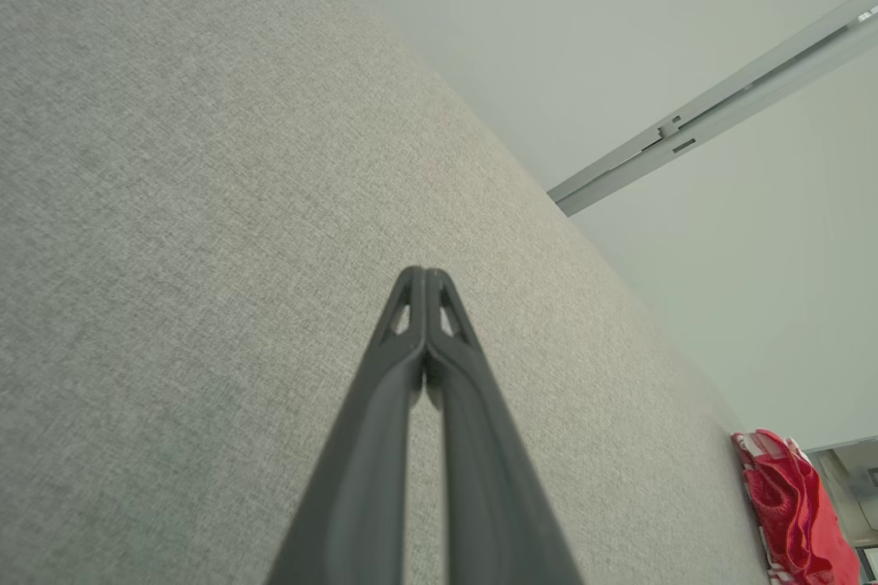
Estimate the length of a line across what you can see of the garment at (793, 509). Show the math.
Physical span ≈ 7.1 cm
Opposite edges: (757, 519), (830, 499)
Apparent span = √((830 − 757)² + (519 − 499)²) = 76 px
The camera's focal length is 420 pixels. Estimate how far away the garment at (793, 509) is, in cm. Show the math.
Distance from the camera = focal length × physical span ÷ apparent span = 420 × 7.1 ÷ 76 = 39.2 cm
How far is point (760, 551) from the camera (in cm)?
39.1
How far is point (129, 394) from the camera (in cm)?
12.2
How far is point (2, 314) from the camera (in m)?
0.110
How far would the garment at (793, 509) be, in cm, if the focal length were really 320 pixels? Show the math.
Distance from the camera = focal length × physical span ÷ apparent span = 320 × 7.1 ÷ 76 = 29.9 cm
